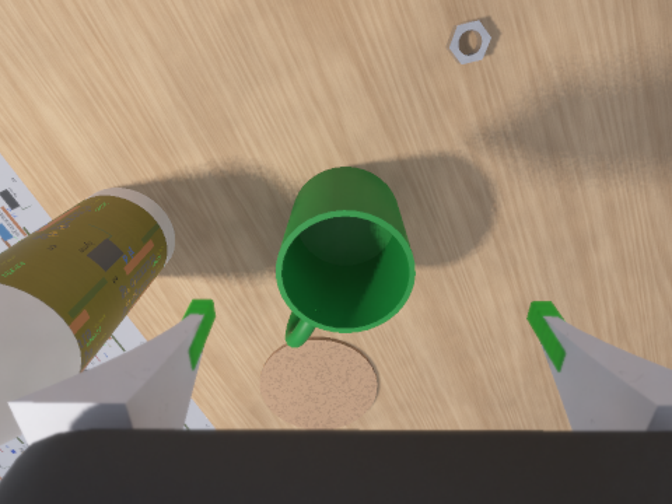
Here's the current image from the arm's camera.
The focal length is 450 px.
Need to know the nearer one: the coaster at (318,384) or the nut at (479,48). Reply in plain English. The nut is closer.
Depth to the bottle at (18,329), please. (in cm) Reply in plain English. Somewhere near 17 centimeters.
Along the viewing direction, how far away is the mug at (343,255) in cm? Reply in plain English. Its depth is about 30 centimeters.
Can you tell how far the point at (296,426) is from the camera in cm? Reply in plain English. About 37 centimeters.
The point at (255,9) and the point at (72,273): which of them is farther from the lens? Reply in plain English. The point at (255,9).
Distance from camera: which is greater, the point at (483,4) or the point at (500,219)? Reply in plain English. That's the point at (500,219).
